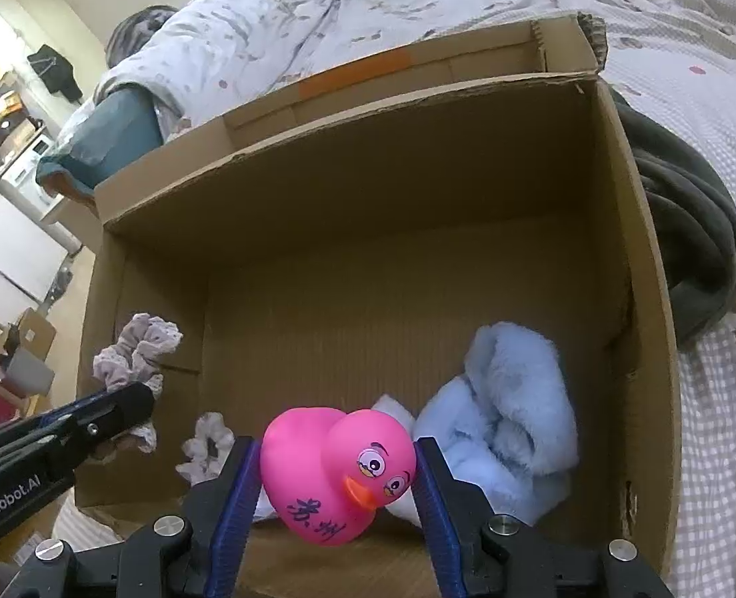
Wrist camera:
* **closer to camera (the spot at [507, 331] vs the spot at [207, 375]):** the spot at [507, 331]
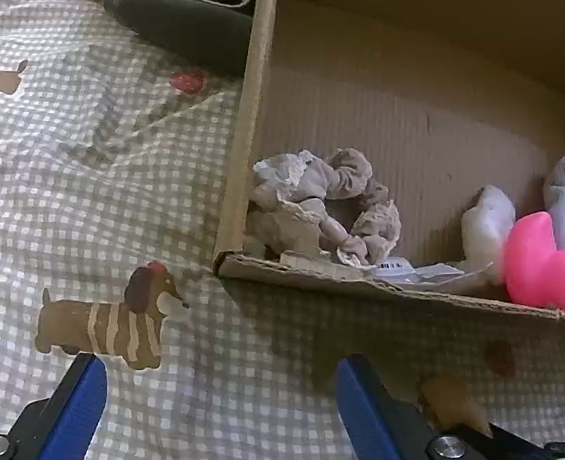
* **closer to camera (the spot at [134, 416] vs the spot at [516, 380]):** the spot at [134, 416]
